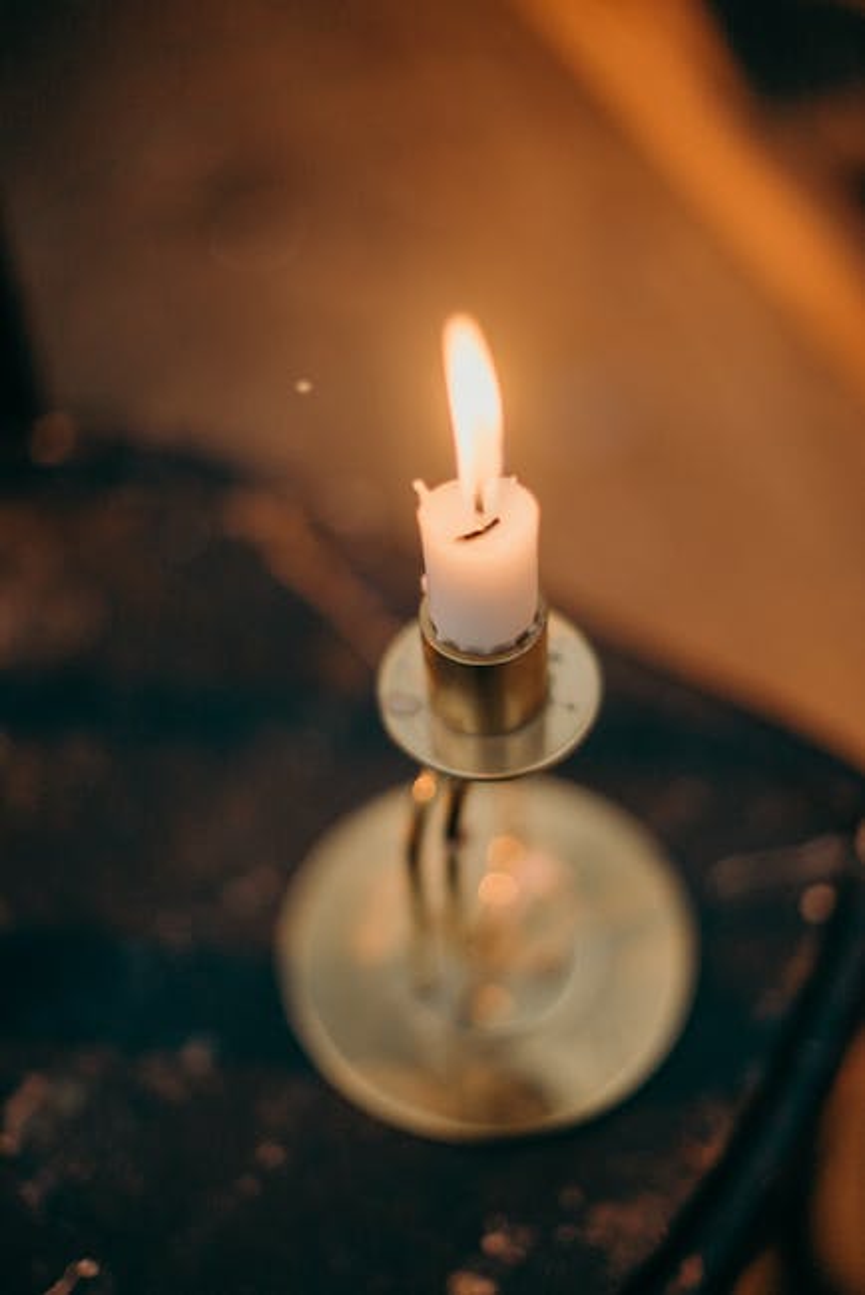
[INFO] the lit candle at (479,515) est. width: 2.0 cm
[INFO] more distant of the candle holder at (489,909) / the lit candle at (479,515): the candle holder
[INFO] the lit candle at (479,515) real-world length: 5.8 cm
[INFO] the candle holder saucer rim est. width: 4.0 cm
[INFO] width (the candle holder at (489,909)): 9.8 cm
[INFO] depth at the candle holder saucer rim: 35.3 cm
